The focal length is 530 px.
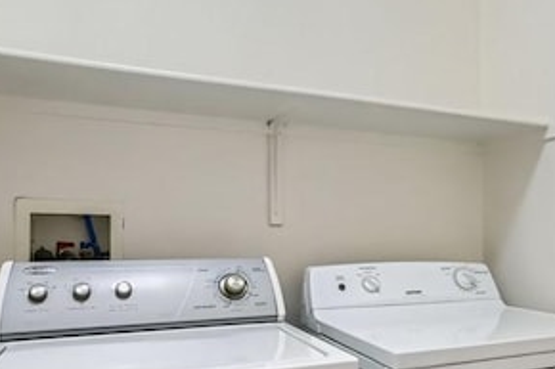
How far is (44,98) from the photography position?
1755 millimetres

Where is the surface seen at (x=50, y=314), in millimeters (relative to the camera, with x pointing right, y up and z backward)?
(-552, -337, -1458)

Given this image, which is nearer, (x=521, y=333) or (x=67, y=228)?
(x=521, y=333)

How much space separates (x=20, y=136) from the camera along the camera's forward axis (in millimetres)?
1740

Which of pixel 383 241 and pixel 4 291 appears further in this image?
pixel 383 241

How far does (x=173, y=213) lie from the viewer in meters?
1.81

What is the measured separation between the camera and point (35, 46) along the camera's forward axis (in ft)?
5.79

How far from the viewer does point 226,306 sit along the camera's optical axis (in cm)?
155

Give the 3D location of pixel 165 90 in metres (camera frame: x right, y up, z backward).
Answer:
(-0.29, 0.25, -1.60)

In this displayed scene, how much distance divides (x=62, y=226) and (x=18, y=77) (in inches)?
17.4

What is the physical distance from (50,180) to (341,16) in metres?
1.14

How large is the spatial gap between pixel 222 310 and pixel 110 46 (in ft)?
2.94

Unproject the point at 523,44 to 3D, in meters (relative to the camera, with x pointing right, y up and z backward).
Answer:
(0.94, 0.53, -1.93)

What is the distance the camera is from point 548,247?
172 cm

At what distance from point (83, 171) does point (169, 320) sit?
1.85 feet

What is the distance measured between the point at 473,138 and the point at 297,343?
48.1 inches

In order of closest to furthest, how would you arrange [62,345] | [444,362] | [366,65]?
[444,362] → [62,345] → [366,65]

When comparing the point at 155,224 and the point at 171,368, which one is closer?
the point at 171,368

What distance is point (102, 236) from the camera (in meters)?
1.76

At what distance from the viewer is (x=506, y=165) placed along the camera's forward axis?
6.53 feet

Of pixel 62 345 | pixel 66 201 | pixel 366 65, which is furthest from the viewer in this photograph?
pixel 366 65

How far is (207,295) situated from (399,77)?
44.6 inches

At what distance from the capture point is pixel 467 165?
213cm
